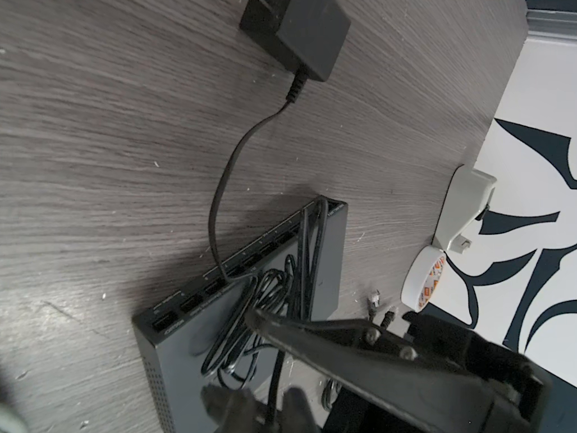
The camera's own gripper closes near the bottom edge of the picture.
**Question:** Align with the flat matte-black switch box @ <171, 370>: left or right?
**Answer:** Left.

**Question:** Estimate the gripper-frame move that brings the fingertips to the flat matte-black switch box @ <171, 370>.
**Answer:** 4.5 cm to the left / 7.1 cm down / 7.3 cm forward.

